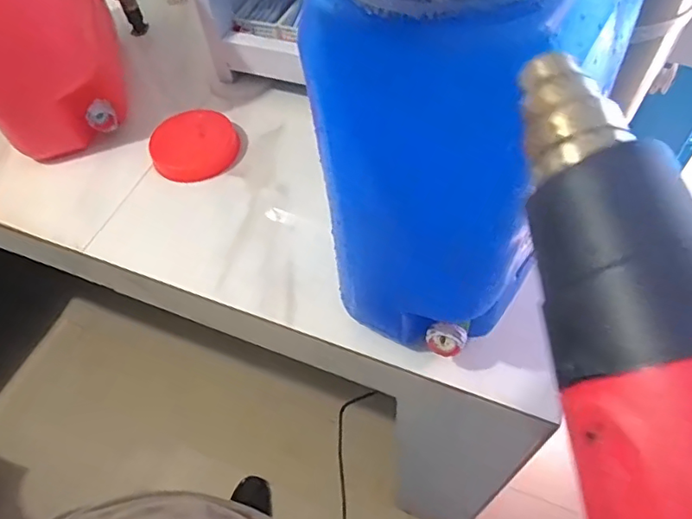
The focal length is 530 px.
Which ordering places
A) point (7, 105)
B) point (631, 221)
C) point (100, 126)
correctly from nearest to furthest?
1. point (631, 221)
2. point (7, 105)
3. point (100, 126)

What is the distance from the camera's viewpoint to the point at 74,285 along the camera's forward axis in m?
1.63

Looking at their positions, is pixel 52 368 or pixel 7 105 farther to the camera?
pixel 52 368

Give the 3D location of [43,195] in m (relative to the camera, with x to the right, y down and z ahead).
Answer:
(-0.403, -0.085, 0.709)

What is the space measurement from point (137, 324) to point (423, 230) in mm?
1493

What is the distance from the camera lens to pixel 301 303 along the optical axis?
621mm

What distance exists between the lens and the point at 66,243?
688 millimetres

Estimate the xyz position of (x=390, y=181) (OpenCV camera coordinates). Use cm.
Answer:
(3.0, -5.4, 36.4)

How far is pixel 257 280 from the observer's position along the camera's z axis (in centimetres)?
64.4

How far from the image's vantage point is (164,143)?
0.75m

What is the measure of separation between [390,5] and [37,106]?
62.8 centimetres

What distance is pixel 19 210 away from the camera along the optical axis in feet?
2.29

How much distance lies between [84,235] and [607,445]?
0.69 m

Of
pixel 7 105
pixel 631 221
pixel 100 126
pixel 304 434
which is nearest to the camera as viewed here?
pixel 631 221

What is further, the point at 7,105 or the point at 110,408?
the point at 110,408

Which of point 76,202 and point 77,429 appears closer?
point 76,202

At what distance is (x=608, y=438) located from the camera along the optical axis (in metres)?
0.15

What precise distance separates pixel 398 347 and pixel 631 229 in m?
0.44

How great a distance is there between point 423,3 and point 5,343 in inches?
64.59

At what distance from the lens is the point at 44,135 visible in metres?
0.73

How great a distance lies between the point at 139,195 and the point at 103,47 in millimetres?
208

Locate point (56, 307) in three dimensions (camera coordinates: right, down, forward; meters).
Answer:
(-0.874, 0.145, 1.609)

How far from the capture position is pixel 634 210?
0.561 ft
